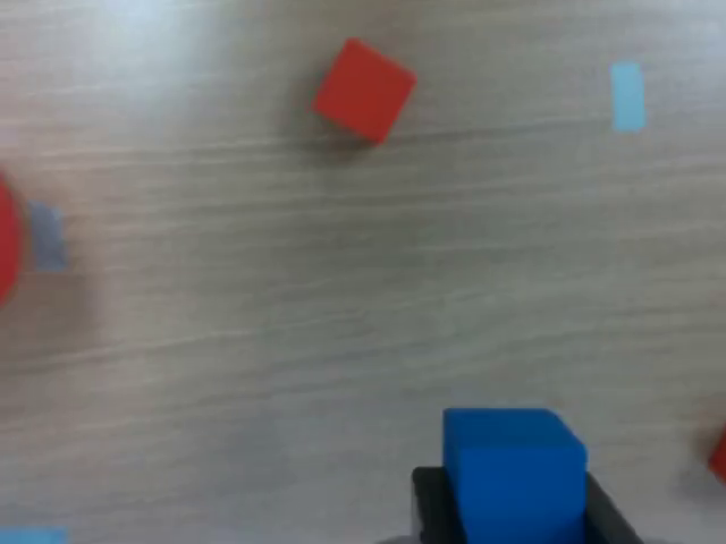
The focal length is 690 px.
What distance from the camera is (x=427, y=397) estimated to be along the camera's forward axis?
275mm

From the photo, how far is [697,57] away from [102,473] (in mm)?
273

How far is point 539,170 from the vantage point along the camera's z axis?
0.255 m

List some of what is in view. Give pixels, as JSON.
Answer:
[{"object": "blue cube", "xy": [513, 467]}]

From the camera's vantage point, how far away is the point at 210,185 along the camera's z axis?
9.98 inches

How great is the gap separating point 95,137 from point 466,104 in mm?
133

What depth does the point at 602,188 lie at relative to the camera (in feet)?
0.843

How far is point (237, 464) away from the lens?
0.279 meters

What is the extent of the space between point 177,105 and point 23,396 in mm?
127

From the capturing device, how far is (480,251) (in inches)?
10.29

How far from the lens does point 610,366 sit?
273mm

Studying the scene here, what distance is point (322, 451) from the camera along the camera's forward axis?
27.9 centimetres

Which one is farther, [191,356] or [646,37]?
[191,356]

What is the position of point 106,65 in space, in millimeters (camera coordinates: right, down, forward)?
(-89, -73, 243)

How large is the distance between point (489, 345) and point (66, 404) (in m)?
0.166

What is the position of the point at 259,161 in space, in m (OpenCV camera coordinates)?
(-0.037, -0.041, 0.252)
